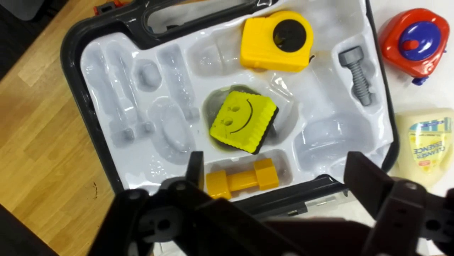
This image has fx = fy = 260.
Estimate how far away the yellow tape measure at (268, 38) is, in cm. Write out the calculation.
Real size ≈ 6.3 cm
Endpoints: (242, 36), (312, 43)
Apparent size = √((312 − 242)² + (43 − 36)²) = 70 px
Distance from the camera = focal length × real size / apparent size = 260 × 6.3 / 70 = 23.4 cm
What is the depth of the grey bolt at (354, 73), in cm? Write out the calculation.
Real size ≈ 4.8 cm
Endpoints: (349, 49), (360, 101)
Apparent size = √((360 − 349)² + (101 − 49)²) = 53 px
Distance from the camera = focal length × real size / apparent size = 260 × 4.8 / 53 = 23.5 cm
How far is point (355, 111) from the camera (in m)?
0.24
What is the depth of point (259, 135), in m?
0.23
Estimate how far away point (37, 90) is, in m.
0.40
